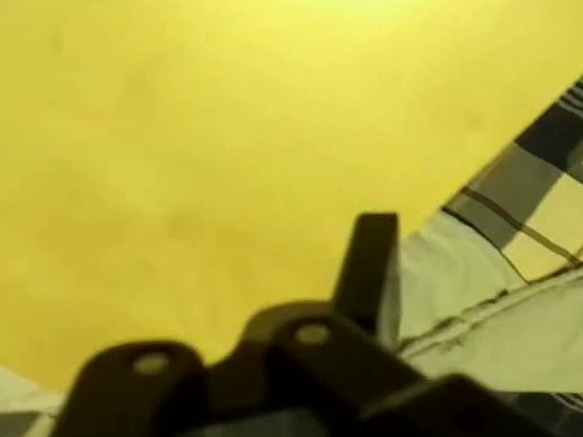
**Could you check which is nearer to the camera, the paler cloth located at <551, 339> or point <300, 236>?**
point <300, 236>

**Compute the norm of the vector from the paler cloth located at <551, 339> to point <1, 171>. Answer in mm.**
737

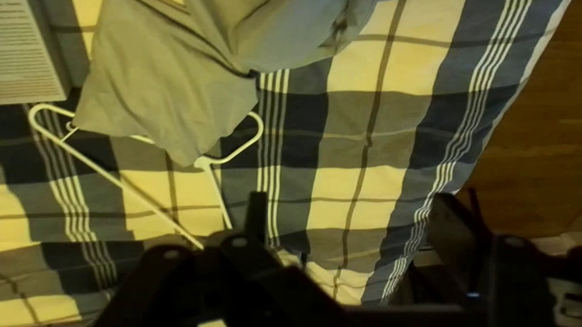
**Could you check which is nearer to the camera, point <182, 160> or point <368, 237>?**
point <182, 160>

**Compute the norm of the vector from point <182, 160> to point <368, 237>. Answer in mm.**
427

